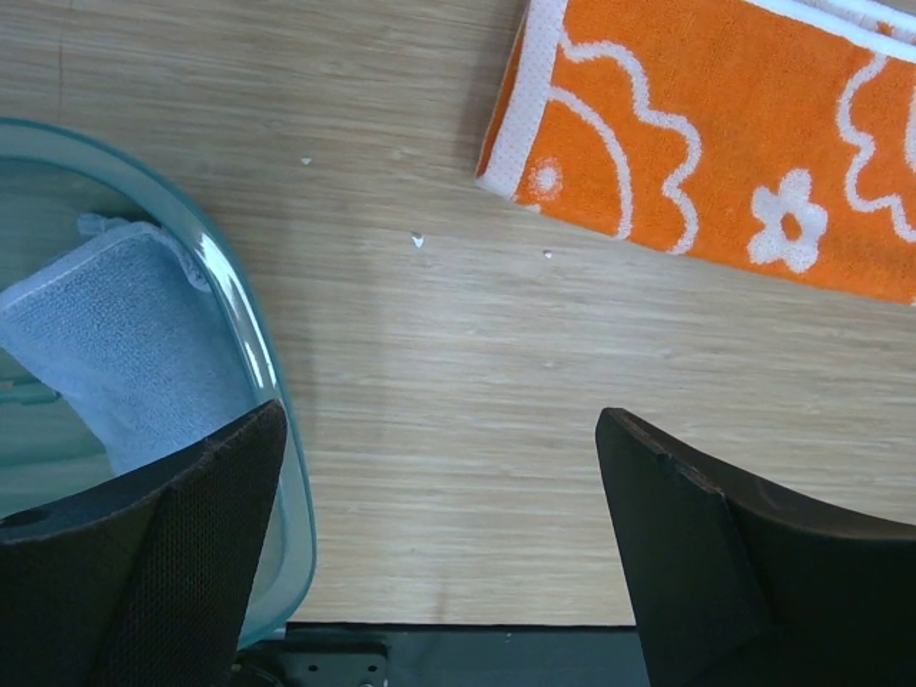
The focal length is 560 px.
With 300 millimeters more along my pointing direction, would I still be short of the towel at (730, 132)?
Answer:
no
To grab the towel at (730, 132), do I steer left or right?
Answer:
right
